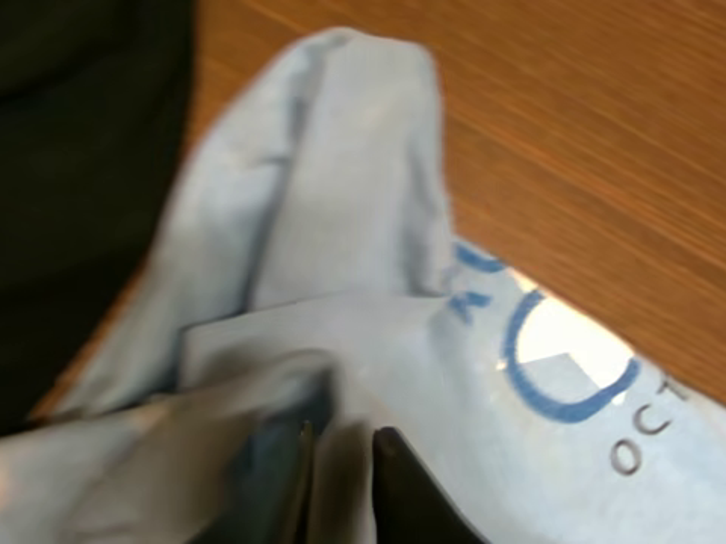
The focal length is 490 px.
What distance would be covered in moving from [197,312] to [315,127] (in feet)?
0.281

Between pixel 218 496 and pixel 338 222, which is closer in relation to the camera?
pixel 218 496

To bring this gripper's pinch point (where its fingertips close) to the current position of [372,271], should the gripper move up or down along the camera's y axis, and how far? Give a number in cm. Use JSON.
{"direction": "up", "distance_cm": 3.4}

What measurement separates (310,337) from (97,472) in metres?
0.084

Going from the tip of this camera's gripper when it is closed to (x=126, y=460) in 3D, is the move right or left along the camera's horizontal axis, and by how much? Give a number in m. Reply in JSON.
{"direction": "left", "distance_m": 0.075}

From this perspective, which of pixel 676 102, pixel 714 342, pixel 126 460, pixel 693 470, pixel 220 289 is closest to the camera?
pixel 126 460

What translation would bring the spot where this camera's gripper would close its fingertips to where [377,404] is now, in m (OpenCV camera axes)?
(0.009, 0.016, 0.091)

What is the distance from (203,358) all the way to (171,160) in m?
0.079

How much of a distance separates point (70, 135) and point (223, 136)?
5.6 centimetres

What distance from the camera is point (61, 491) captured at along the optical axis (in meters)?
0.155

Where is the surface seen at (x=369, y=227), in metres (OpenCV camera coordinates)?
(0.002, -0.018, 0.195)

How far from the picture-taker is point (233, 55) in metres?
0.209

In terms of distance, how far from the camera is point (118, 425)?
0.530 feet

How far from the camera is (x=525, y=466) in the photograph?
199 millimetres

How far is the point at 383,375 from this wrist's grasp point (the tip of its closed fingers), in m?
0.094

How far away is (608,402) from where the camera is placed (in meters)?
0.212

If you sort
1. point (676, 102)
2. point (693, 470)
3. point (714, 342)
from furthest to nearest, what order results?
point (676, 102)
point (714, 342)
point (693, 470)

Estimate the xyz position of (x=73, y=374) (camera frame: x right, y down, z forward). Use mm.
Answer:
(-105, 37, 173)

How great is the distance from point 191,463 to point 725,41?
0.341m

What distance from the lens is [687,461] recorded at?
0.215 meters

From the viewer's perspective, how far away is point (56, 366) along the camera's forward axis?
170mm

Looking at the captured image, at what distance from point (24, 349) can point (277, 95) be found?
0.134 meters

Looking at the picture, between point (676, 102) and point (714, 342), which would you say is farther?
point (676, 102)

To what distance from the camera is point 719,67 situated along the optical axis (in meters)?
0.272

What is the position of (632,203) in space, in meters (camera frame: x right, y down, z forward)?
(0.131, -0.034, 0.243)

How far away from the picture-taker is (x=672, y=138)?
0.839 feet
